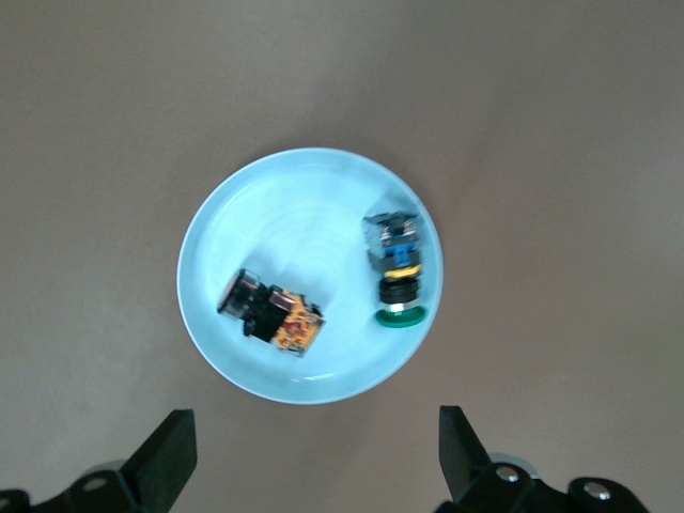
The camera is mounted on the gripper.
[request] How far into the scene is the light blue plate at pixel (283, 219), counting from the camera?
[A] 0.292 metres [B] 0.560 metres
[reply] [A] 0.292 metres
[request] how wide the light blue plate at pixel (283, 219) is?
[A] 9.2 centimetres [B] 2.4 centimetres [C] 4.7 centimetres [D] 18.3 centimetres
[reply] [D] 18.3 centimetres
